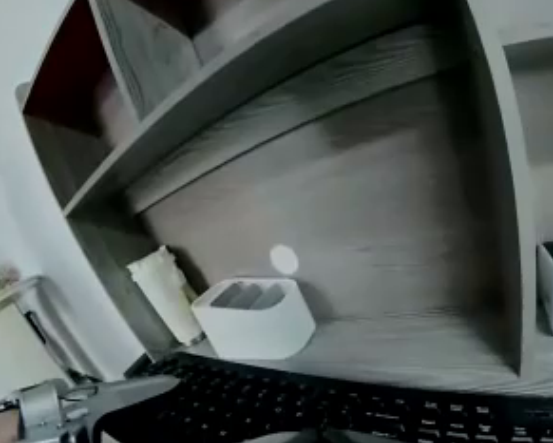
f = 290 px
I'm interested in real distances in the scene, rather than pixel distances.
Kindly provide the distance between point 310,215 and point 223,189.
roughly 0.146 m
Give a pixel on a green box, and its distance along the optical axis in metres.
No green box in view, so I can't say.
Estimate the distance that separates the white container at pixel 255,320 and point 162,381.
roughly 0.161 m
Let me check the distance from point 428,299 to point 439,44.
roughly 0.294 m
